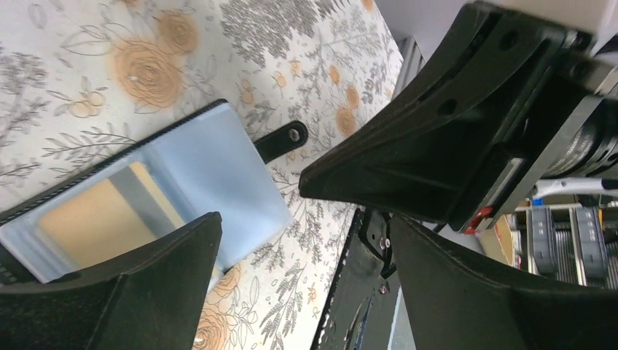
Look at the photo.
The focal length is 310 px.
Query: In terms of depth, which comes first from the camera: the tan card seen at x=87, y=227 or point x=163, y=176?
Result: The tan card seen at x=87, y=227.
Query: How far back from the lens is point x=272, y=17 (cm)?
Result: 29.5 centimeters.
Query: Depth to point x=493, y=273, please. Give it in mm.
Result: 77 millimeters.
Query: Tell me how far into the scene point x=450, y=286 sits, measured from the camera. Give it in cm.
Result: 8.5 centimeters.
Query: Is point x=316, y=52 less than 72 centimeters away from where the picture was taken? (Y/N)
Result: Y.
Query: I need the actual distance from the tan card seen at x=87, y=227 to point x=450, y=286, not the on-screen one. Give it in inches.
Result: 6.5 inches.
